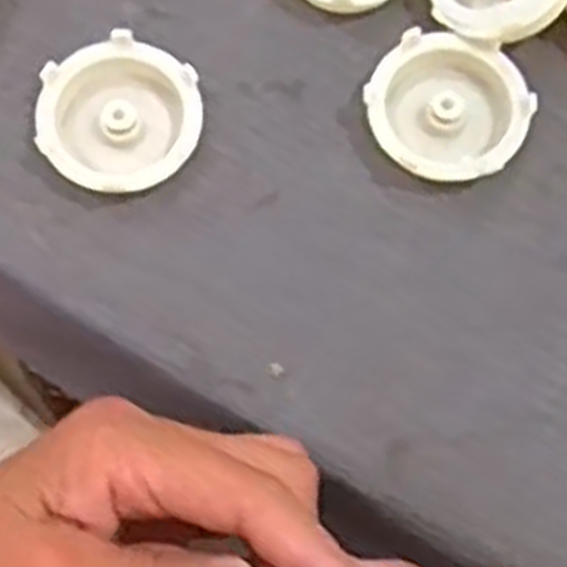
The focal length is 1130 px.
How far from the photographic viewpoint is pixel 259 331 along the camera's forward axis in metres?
0.403

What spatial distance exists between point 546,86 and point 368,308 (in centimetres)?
11.3

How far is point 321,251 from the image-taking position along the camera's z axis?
41.3 cm

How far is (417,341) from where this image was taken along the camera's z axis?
401mm

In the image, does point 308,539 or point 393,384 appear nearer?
point 308,539

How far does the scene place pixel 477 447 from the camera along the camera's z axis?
391mm

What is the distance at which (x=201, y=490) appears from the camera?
0.966 ft

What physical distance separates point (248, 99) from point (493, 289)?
118 millimetres

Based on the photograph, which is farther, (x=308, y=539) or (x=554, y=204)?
(x=554, y=204)

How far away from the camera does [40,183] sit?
42.0cm

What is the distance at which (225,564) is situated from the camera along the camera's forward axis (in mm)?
302

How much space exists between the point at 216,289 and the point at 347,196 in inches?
2.37

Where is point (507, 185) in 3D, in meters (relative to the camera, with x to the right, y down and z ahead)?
(0.083, -0.036, 0.420)

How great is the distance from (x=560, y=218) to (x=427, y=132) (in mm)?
59

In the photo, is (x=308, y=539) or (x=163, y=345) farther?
(x=163, y=345)

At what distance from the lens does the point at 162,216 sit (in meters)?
0.417

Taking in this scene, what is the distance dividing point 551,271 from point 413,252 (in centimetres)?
5.1

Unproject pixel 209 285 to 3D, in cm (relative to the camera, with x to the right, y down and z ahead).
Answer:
(-2.7, 0.1, 40.8)

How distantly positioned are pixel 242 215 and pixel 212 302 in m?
0.036

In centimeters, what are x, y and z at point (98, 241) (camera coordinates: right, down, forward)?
(-6.7, -1.5, 41.3)

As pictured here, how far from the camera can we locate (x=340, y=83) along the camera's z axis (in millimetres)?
439
